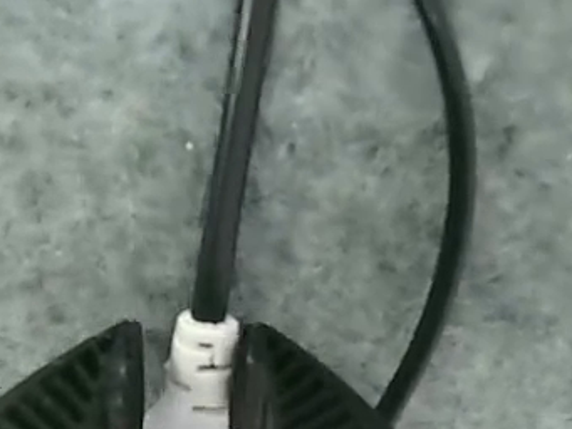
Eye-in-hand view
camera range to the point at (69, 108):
107 mm
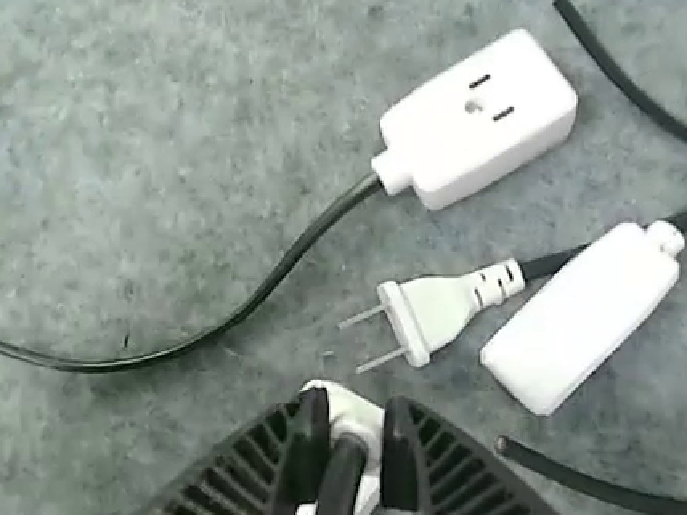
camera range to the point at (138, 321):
217 mm
